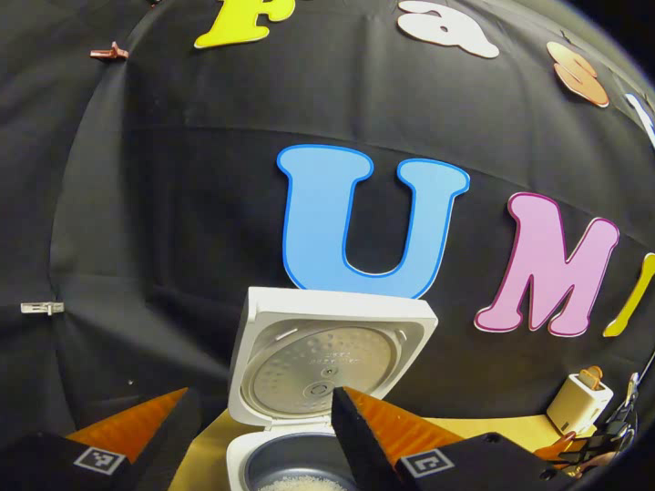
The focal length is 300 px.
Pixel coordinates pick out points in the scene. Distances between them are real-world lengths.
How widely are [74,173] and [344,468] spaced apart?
2.762 ft

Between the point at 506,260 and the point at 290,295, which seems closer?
the point at 290,295

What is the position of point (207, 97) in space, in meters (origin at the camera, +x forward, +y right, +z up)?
(0.495, -0.230, 0.358)

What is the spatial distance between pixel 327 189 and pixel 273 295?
291 millimetres

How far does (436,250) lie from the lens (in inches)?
19.74

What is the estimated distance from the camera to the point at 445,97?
1.522 ft

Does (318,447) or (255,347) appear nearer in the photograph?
(255,347)

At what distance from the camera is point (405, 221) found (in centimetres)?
50.2

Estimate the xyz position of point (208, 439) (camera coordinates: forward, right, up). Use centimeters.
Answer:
(42.1, -21.5, -44.2)

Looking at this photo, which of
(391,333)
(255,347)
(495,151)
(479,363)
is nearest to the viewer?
(255,347)

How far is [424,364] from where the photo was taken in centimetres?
54.3

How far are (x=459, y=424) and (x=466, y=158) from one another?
2.271 feet

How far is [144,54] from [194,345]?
2.835ft

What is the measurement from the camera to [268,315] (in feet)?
0.828

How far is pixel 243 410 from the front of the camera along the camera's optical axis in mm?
310

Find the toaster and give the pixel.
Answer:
(579, 401)

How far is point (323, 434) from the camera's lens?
35.9 cm

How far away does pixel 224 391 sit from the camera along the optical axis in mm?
604
